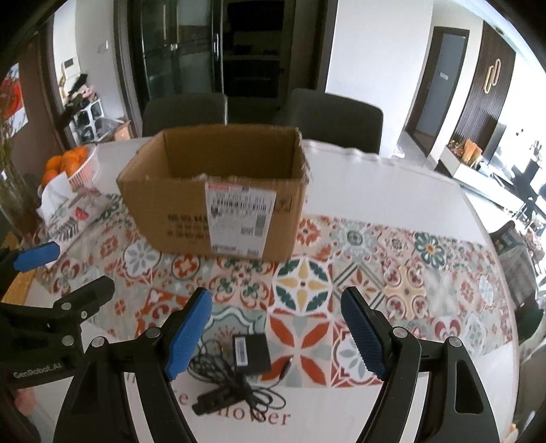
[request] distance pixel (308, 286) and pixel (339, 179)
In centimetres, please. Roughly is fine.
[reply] 28 cm.
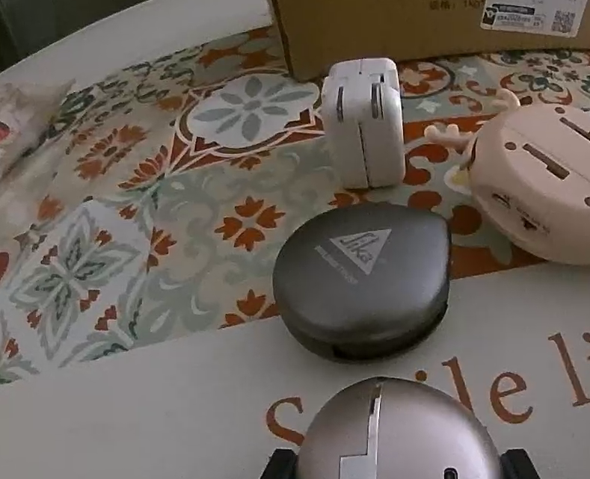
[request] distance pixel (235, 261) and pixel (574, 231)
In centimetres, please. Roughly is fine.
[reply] 12 cm.
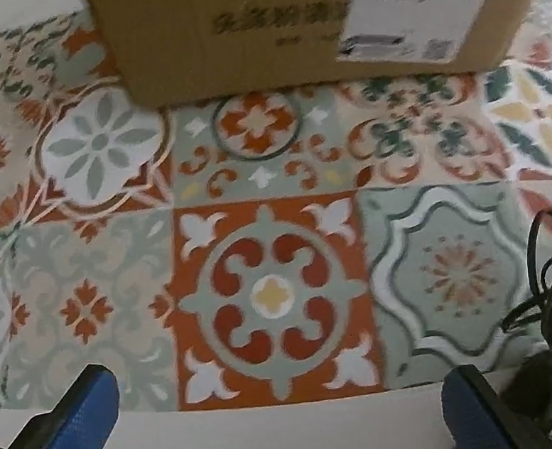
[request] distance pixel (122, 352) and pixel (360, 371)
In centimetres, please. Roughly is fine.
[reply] 11 cm.
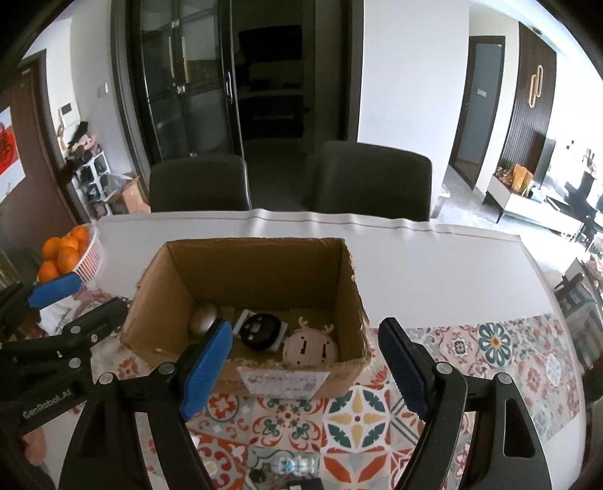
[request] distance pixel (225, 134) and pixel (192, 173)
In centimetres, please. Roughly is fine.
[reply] 92 cm.
